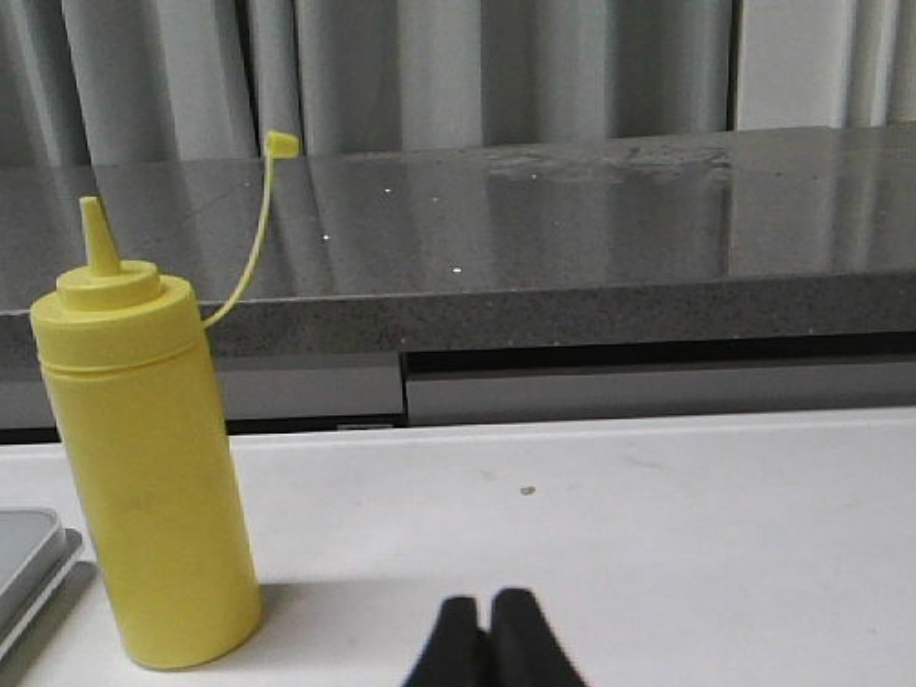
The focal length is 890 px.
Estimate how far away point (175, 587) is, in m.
0.379
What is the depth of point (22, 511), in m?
0.464
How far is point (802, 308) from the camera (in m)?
0.557
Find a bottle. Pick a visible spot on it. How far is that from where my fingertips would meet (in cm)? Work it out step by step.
Where the fingertips would meet: pixel (508, 662), depth ~ 11.7 cm
Bottle: pixel (130, 378), depth ~ 33.7 cm
Forward = object depth - fingertip depth = 33.7 - 11.7 = 22.0 cm
Right of the fingertips ~ -13.6 cm
Down from the fingertips ~ -4.6 cm
Total distance = sqrt(forward**2 + right**2 + down**2) = sqrt(22.0**2 + (-13.6)**2 + (-4.6)**2) = 26.3 cm
